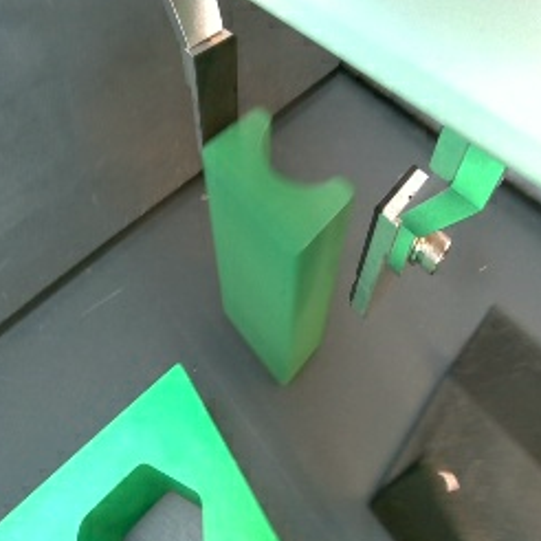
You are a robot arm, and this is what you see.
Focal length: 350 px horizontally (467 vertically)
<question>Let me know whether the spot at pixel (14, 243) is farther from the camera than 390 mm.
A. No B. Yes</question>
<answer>A. No</answer>
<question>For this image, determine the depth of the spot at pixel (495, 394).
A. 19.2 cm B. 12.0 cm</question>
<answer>A. 19.2 cm</answer>
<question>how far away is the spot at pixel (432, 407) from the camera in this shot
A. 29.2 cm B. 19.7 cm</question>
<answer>B. 19.7 cm</answer>
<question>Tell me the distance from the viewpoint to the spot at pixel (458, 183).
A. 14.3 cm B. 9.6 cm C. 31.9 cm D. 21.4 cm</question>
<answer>B. 9.6 cm</answer>
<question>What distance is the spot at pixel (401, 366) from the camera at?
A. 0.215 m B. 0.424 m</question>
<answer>A. 0.215 m</answer>
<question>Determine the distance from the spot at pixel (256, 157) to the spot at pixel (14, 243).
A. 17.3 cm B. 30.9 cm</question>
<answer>A. 17.3 cm</answer>
